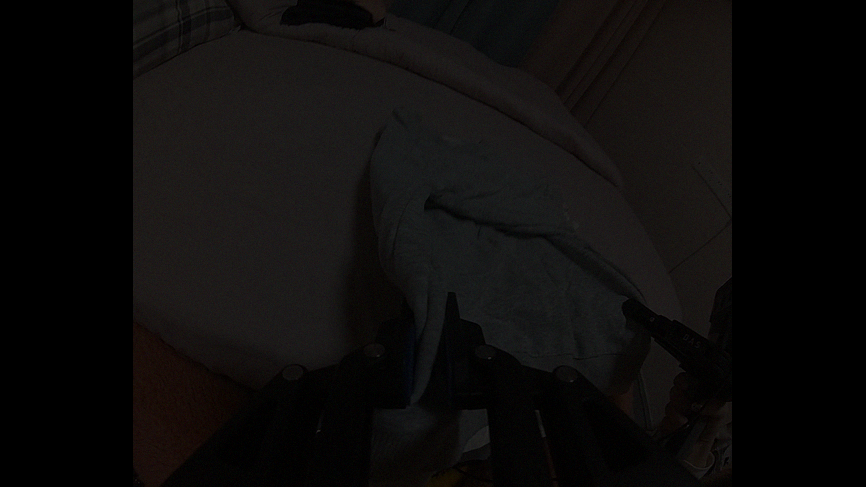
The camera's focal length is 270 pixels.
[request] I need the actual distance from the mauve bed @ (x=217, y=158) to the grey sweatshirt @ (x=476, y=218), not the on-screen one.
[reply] approx. 279 mm
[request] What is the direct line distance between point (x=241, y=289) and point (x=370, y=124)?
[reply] approx. 308 mm
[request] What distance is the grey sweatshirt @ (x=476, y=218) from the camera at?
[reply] approx. 247 mm
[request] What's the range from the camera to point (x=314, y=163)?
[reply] approx. 263 mm
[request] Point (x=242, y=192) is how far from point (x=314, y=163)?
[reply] approx. 90 mm
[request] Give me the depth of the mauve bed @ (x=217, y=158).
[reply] approx. 201 mm
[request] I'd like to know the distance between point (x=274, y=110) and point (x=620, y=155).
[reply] approx. 1765 mm
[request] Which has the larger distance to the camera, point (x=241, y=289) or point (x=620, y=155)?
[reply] point (x=620, y=155)
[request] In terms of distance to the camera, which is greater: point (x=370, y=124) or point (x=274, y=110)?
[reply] point (x=370, y=124)
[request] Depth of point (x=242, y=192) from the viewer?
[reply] approx. 197 mm
